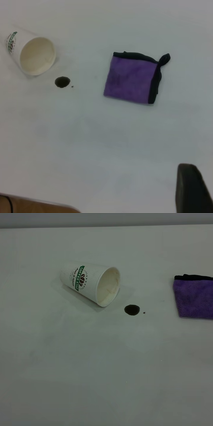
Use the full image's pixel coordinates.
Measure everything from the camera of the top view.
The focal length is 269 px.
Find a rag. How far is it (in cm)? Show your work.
Position in the image: (132, 79)
Endpoints: (109, 69), (160, 80)
Apparent span = sqrt((160 - 109)^2 + (80 - 69)^2) = 52 px
True span: about 11.7 cm
Distance from the camera = focal length * true span / apparent span = 269 * 11.7 / 52 = 60.5 cm
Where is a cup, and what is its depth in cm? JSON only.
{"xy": [33, 52], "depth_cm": 60.9}
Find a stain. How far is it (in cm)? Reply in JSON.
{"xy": [62, 82], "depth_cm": 59.8}
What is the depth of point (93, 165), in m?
0.49
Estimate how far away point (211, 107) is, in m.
0.55
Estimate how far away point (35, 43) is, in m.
0.59
